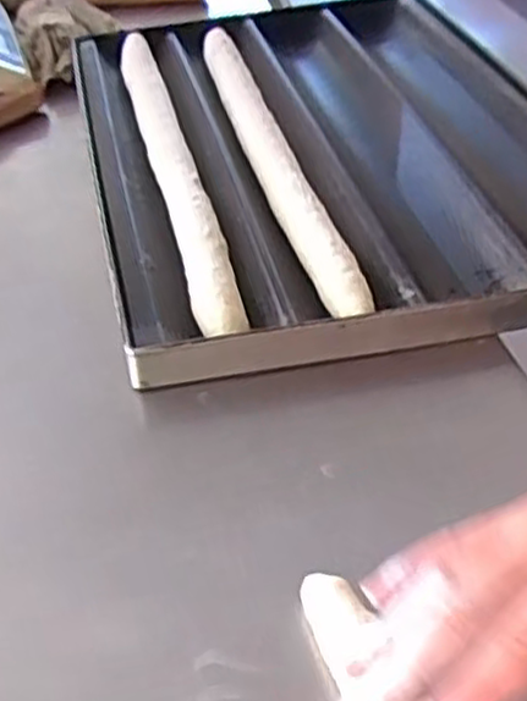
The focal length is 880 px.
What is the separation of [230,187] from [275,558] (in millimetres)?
395

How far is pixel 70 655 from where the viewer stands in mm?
420

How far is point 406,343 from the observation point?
2.001 feet

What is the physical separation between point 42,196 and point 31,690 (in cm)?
52.7

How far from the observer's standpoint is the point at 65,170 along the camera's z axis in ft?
2.789

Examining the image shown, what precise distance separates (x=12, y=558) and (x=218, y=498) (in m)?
0.123

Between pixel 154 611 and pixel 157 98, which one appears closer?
pixel 154 611

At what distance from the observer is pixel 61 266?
2.452 feet

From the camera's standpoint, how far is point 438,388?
598 mm

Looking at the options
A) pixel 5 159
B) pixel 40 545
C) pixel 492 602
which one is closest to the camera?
pixel 492 602

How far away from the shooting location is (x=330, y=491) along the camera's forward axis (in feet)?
1.681

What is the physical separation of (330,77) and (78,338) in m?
0.482

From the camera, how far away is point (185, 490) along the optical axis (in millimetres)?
515

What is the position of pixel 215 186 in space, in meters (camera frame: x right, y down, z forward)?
(-0.043, -0.136, 0.771)

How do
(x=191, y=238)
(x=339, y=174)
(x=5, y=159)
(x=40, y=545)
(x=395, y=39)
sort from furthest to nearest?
1. (x=395, y=39)
2. (x=5, y=159)
3. (x=339, y=174)
4. (x=191, y=238)
5. (x=40, y=545)

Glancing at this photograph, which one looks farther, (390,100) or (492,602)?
(390,100)

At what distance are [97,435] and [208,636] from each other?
0.177 metres

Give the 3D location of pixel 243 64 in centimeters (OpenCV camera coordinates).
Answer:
(-2.4, -29.2, 96.3)

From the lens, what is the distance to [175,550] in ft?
1.570

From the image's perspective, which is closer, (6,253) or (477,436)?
(477,436)

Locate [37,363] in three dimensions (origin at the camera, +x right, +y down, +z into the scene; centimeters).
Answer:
(-16.2, 0.9, 62.0)

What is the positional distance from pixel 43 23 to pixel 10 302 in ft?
1.626

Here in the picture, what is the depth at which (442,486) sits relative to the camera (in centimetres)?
51.1
